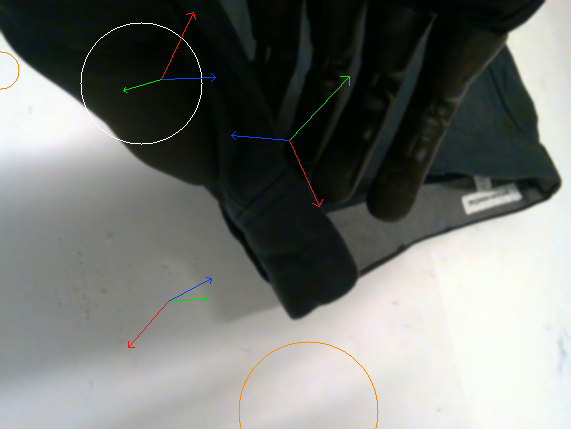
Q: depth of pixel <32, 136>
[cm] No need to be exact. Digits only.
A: 16
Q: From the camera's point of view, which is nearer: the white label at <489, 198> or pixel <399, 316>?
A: pixel <399, 316>
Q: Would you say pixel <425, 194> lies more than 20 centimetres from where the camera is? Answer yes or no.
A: yes
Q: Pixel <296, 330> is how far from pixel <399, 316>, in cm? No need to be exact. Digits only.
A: 9
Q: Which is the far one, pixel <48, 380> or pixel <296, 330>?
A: pixel <296, 330>
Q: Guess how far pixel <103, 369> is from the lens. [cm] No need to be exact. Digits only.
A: 16
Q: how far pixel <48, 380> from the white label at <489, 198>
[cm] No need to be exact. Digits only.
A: 35
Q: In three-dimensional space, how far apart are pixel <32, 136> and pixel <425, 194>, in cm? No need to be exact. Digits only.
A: 27
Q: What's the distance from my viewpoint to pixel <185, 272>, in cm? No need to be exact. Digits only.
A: 18
